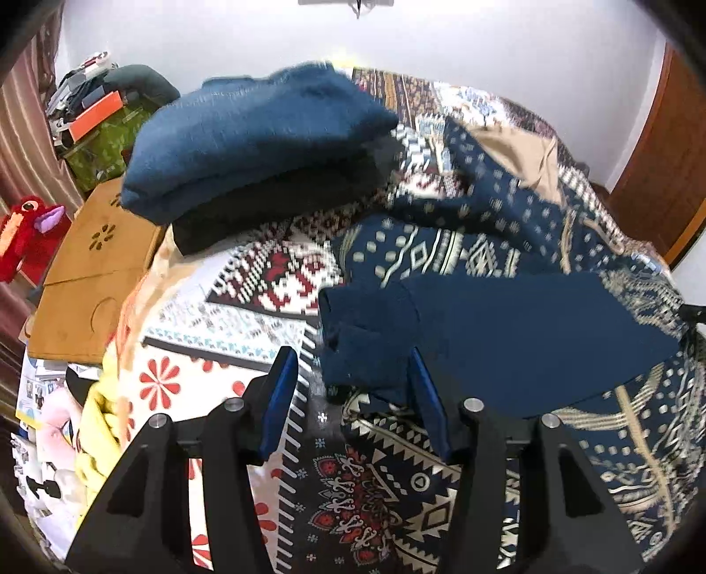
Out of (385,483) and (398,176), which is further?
(398,176)

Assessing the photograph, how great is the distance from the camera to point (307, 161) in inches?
7.64

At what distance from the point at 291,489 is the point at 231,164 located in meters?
0.22

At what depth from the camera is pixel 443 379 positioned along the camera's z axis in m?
0.09

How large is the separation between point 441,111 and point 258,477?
0.59 metres

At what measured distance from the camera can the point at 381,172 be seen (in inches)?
9.64

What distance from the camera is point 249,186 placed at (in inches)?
8.40

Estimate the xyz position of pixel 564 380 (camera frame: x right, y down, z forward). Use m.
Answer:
(0.151, 0.070, 0.143)

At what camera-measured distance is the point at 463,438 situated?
6.5cm

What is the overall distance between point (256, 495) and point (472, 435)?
132 mm

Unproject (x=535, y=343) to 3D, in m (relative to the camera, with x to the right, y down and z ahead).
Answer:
(0.129, 0.042, 0.160)

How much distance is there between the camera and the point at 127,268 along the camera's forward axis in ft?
1.10

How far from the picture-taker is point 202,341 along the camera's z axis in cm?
16.8

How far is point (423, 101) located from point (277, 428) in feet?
1.95

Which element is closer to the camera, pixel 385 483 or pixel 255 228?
pixel 385 483

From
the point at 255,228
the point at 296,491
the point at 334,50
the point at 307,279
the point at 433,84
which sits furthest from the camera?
the point at 334,50

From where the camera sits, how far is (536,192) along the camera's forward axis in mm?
256
